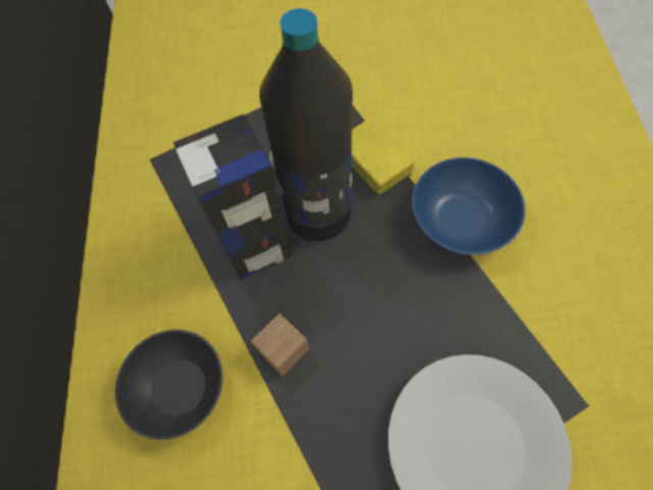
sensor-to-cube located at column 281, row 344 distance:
56 cm
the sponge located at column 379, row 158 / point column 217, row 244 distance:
24 cm
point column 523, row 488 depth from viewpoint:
52 cm
